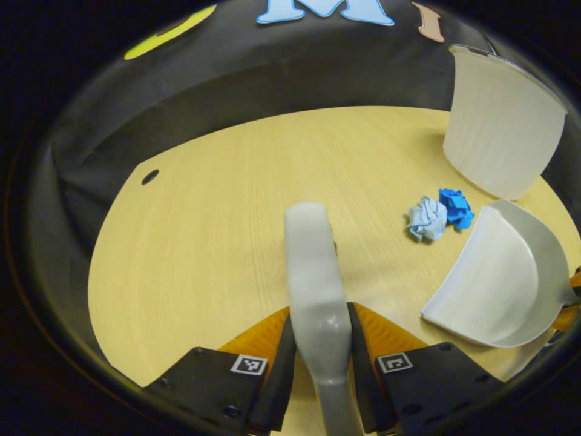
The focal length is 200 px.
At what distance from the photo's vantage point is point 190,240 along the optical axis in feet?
0.760

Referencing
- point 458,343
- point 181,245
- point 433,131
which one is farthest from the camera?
point 433,131

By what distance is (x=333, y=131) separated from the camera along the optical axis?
13.89 inches

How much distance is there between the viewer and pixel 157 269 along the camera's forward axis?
8.32 inches

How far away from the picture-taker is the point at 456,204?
14.9 cm

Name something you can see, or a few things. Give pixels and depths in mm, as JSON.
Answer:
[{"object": "table", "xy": [205, 242], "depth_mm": 225}]

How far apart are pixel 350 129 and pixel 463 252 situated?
33.1 centimetres

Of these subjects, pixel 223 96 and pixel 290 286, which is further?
pixel 223 96

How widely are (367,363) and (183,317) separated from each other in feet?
0.635

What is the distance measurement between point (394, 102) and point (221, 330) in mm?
728

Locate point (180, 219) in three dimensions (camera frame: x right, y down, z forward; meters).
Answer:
(-0.168, 0.002, 0.261)

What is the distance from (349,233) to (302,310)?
120 mm

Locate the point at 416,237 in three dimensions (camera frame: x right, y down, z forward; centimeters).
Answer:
(13.8, 2.4, 17.9)

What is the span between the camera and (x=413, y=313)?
13.0 cm

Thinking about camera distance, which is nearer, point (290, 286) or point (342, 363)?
point (342, 363)

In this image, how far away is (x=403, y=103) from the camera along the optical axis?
17.51 inches

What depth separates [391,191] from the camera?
0.228 m

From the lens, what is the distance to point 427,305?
130 mm
